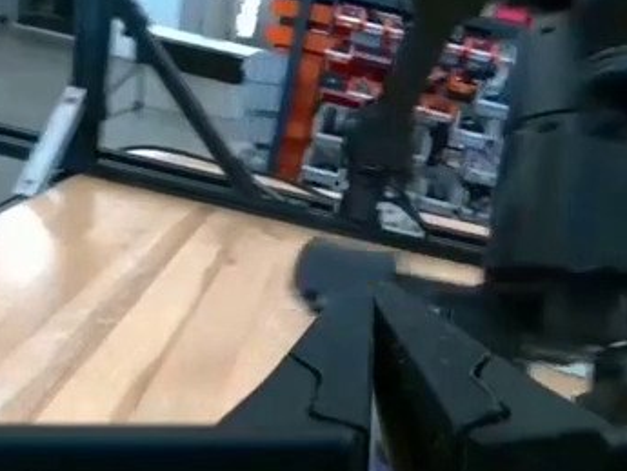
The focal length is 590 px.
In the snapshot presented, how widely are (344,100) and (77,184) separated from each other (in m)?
1.778

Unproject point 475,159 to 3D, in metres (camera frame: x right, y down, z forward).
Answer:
(0.608, -0.289, 2.207)

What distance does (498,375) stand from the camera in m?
0.071

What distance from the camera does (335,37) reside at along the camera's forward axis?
7.635 ft

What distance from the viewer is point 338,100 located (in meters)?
2.378

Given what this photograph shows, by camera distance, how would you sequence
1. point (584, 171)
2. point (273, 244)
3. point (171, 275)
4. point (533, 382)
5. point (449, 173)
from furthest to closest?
point (449, 173)
point (273, 244)
point (171, 275)
point (584, 171)
point (533, 382)

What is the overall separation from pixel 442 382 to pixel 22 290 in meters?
0.461

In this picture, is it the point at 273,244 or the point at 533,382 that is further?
the point at 273,244

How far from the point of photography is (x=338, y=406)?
0.207 ft

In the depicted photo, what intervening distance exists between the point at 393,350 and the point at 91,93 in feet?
2.317

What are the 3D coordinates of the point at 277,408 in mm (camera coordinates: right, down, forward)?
(-4, 18, 63)

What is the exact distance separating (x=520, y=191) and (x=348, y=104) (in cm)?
220.9

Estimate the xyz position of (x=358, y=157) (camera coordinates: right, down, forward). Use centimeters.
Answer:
(5.4, -9.3, 69.3)

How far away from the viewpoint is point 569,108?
20.7cm

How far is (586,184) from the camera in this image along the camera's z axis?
192 millimetres

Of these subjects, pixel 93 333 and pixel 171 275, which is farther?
pixel 171 275

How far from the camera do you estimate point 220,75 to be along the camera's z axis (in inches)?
141.59

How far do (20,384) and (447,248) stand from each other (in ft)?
1.667

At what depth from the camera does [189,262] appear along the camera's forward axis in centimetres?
57.3

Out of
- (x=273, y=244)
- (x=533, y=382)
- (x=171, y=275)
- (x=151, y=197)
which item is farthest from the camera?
(x=151, y=197)

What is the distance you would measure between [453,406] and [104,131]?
2.507ft

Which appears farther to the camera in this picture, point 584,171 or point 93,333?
point 93,333

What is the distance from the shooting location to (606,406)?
18.8 centimetres
